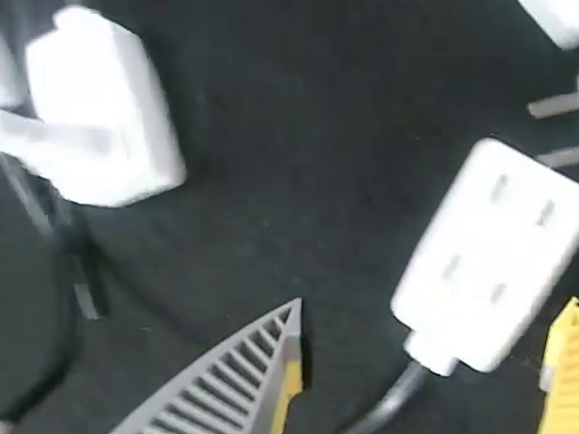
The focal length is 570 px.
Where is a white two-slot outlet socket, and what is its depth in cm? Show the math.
Pixel: (495, 254)
Edges: (444, 341), (544, 166)
Size in the image = √((544 − 444)² + (341 − 166)²) = 202 px
Real size ≈ 4.8 cm
Distance from the camera = focal length × real size ÷ size in the image = 570 × 4.8 ÷ 202 = 13.5 cm
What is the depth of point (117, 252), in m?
0.184
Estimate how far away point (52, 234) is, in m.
0.185
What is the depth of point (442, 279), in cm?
13.9
